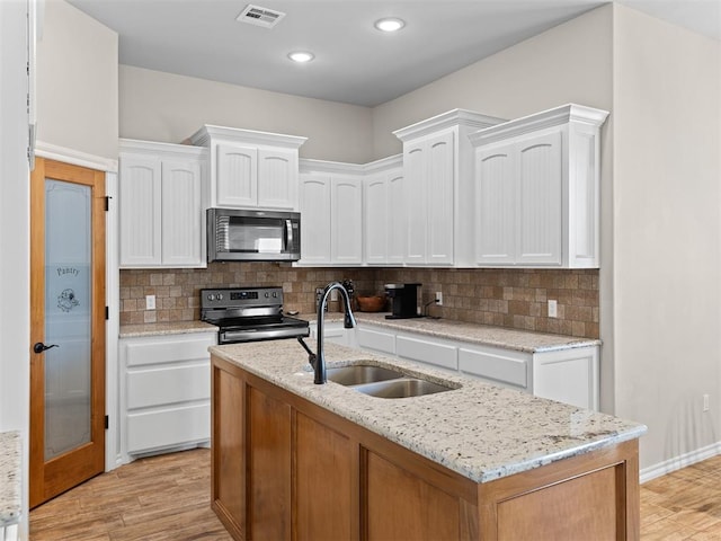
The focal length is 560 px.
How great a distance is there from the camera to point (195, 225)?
447 centimetres

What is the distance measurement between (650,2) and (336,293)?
3474 mm

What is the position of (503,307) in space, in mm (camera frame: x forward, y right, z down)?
(4355, 1105, 284)

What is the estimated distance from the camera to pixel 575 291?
3.75 m

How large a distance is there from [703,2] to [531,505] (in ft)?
11.4

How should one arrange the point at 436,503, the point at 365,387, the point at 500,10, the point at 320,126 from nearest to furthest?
the point at 436,503
the point at 365,387
the point at 500,10
the point at 320,126

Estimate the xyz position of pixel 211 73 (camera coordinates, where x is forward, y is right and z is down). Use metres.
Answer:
(4.80, -1.28, -1.68)

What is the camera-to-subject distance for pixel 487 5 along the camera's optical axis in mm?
3586

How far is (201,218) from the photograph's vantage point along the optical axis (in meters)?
4.50

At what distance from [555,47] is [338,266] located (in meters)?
2.67

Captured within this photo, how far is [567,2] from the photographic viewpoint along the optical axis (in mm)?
3533

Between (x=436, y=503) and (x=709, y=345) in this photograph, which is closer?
(x=436, y=503)

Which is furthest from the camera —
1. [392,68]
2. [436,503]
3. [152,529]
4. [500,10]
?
[392,68]

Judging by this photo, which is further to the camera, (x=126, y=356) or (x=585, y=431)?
(x=126, y=356)

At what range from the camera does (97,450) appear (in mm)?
3768

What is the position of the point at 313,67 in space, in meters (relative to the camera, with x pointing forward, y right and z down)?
(4.68, -0.39, -1.69)

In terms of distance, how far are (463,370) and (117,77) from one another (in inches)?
127

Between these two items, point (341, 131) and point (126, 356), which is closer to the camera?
point (126, 356)

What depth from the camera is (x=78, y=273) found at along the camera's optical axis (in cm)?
362

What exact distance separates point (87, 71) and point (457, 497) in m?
3.60

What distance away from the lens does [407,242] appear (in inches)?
186

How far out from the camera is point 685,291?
12.8 feet

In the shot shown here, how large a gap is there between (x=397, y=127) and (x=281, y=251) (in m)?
1.79
